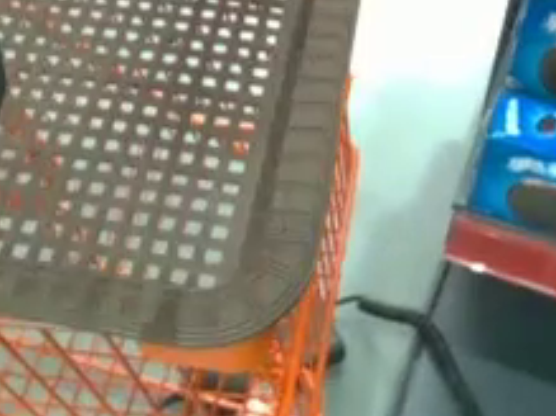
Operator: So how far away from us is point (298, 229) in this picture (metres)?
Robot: 0.250
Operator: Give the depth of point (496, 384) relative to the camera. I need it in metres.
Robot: 1.037
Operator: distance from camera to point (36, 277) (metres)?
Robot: 0.250
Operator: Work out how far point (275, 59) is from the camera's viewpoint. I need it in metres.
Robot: 0.382
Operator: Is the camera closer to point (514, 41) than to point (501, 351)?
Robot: Yes
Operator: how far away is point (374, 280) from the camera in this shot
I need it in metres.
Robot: 1.249
